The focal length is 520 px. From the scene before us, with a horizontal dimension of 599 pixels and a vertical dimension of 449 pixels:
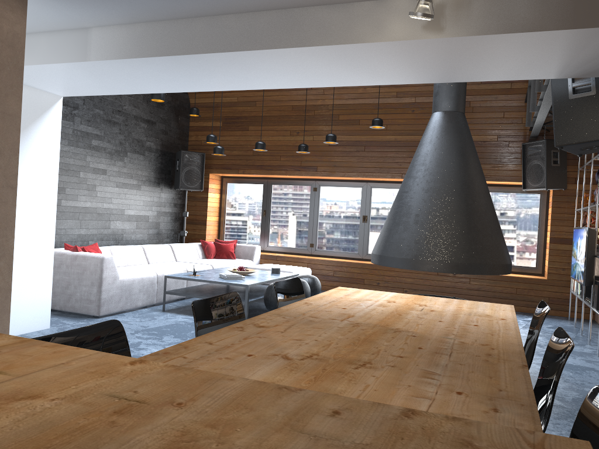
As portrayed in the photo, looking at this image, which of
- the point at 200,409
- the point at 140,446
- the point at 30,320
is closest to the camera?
the point at 140,446

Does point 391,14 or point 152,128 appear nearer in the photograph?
point 391,14

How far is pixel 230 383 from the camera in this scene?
0.84 m

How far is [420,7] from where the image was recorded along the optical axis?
8.58ft

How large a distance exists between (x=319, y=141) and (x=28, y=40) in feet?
18.3

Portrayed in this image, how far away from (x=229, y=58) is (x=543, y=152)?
531 centimetres

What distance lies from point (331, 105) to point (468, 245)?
5384 mm

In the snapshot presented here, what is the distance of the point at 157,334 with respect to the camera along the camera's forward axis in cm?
505

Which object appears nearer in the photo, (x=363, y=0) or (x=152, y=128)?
(x=363, y=0)

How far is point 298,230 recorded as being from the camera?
9608 mm

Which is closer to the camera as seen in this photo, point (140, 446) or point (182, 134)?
point (140, 446)

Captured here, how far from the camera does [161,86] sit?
4.35m

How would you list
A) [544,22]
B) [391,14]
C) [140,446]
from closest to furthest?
[140,446] → [544,22] → [391,14]

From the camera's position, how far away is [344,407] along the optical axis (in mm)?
764

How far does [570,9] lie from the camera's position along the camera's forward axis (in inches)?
104

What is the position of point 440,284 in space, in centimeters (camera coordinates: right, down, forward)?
(223, 97, 823)

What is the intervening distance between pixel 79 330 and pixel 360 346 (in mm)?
1003

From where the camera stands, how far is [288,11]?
3189 millimetres

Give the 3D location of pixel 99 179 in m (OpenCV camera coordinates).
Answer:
(-2.99, -0.65, 7.78)

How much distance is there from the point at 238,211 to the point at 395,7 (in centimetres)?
737

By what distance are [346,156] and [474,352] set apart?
7.00 metres

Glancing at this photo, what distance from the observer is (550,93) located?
16.6ft

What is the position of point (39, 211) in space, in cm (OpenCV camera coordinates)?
(-242, -11, 483)
